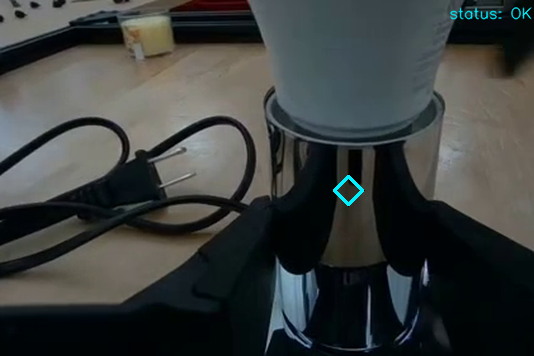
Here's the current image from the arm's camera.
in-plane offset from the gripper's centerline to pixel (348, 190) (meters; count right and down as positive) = [0.00, -0.02]
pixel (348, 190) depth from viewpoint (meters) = 0.08
